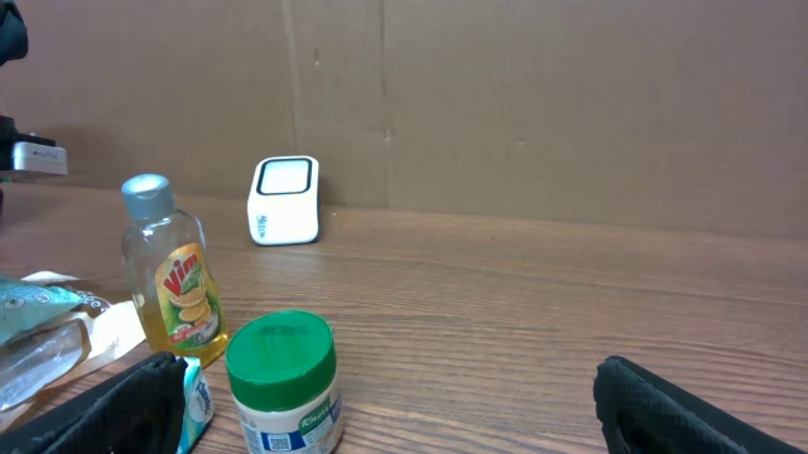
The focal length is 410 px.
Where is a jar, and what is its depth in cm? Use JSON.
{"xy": [282, 355], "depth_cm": 24.6}
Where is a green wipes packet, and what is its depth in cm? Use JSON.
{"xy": [197, 416], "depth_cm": 28.1}
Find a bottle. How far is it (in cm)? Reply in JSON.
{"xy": [174, 294], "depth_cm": 31.1}
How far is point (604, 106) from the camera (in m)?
0.52
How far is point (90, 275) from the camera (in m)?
0.49
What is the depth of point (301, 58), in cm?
59.2
